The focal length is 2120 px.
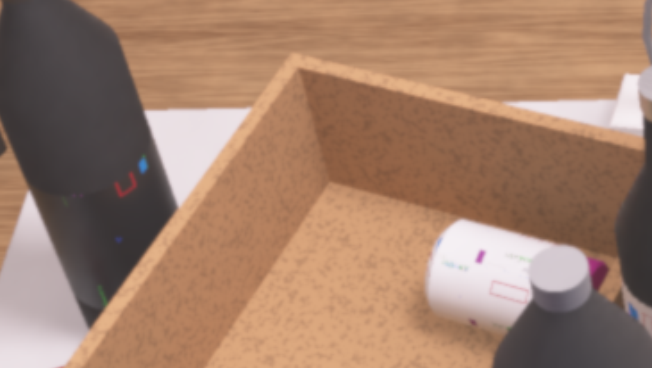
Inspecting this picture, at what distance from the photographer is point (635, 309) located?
48.87 inches

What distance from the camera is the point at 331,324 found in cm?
145.8

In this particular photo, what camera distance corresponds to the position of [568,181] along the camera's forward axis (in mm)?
1413

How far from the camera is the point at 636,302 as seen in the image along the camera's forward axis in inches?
48.55

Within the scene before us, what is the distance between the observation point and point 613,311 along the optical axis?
107.4 centimetres

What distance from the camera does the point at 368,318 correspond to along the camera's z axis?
1455 millimetres

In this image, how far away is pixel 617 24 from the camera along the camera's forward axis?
267.4cm

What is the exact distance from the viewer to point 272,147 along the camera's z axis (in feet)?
4.802
